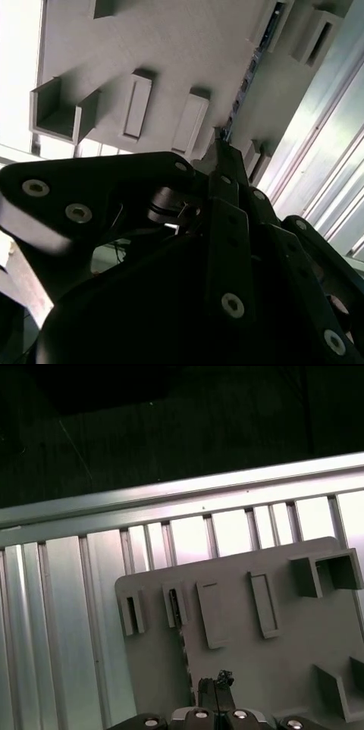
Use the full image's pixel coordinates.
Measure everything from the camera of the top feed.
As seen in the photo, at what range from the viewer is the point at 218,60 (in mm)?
230

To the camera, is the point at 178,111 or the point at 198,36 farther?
the point at 178,111

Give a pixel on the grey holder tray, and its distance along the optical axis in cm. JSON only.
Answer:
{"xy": [180, 45], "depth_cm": 22.7}

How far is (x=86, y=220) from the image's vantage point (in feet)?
0.25

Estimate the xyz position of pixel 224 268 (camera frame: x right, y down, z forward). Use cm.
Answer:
(1.0, 2.1, 7.3)

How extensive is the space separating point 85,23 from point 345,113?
0.729ft

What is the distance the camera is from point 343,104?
245mm

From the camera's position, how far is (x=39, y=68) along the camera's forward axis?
0.829ft

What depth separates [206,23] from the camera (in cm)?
21.8

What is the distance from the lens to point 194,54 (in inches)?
9.05

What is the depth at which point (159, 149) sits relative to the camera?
0.28 meters

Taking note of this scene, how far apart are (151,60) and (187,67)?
0.091 feet

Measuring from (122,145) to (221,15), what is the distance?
0.447ft

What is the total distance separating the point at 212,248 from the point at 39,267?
1.62 inches

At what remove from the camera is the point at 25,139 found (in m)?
0.29

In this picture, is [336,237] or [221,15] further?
[336,237]

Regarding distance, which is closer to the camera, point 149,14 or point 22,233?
point 22,233

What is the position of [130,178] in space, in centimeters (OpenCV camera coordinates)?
(-1.6, -0.1, 9.7)
